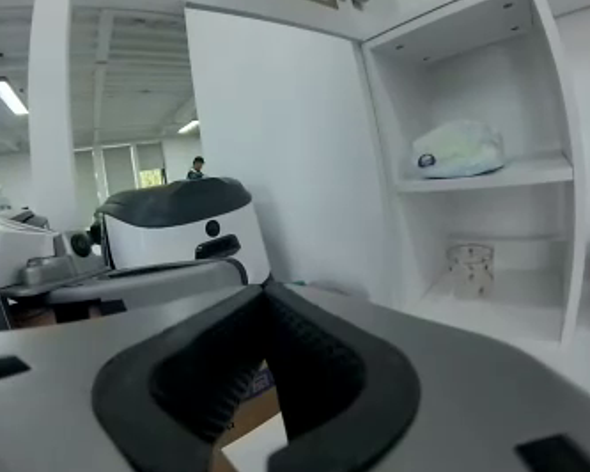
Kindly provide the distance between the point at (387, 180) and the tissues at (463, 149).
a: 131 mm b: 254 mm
a
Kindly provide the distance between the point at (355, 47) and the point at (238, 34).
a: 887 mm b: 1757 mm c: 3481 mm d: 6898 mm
a
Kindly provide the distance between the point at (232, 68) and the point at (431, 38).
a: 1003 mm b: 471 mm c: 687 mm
a
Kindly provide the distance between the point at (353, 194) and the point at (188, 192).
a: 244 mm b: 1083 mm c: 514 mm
c
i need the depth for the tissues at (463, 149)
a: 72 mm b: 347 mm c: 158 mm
b
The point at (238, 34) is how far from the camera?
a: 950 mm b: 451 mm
a
